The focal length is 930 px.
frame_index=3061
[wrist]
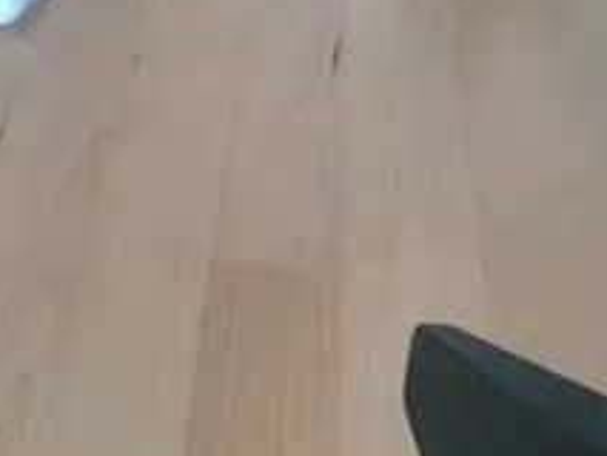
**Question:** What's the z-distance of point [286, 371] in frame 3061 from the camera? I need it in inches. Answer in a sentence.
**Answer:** That's 12.1 in.

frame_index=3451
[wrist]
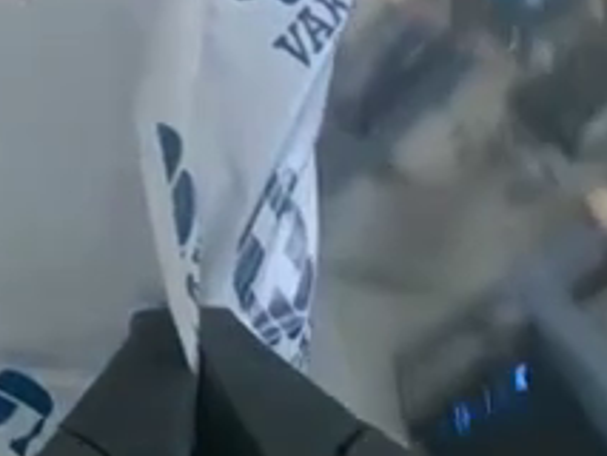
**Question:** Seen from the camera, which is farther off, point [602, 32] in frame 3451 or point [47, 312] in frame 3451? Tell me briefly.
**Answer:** point [602, 32] in frame 3451

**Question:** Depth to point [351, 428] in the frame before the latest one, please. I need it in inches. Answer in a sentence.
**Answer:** It's roughly 11.6 in from the lens.

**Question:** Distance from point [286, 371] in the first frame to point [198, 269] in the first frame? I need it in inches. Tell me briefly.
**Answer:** Around 2.0 in.

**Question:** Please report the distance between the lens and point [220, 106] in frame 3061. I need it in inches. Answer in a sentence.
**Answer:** I'd say 15.6 in.

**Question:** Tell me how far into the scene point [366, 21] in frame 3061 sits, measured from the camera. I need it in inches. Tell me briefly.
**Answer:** Depth: 17.4 in.

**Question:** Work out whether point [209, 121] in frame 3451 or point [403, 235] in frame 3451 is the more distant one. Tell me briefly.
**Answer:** point [403, 235] in frame 3451

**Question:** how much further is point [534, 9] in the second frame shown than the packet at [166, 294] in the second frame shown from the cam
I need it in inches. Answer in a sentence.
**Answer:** It's 150.5 in farther away.

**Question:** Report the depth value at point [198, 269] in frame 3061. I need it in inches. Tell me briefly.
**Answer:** Close to 13.1 in.

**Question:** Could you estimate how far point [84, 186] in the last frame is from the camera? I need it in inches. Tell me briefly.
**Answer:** Roughly 4.5 in.

